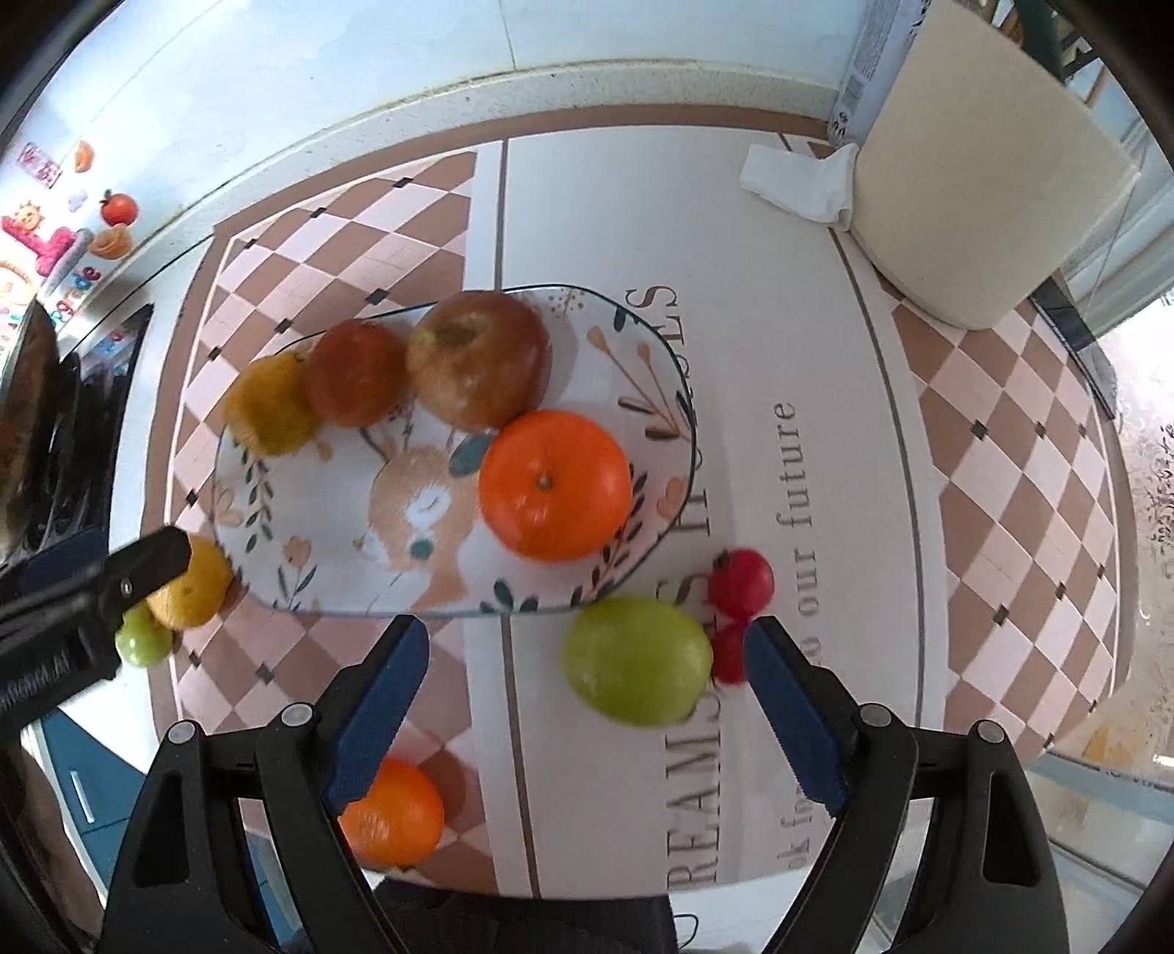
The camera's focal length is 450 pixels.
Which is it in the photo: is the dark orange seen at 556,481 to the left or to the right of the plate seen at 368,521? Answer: right
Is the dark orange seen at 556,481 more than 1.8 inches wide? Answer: yes
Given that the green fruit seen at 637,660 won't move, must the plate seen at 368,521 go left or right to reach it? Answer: right
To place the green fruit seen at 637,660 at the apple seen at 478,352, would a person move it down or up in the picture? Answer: up
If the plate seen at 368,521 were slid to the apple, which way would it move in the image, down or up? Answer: up
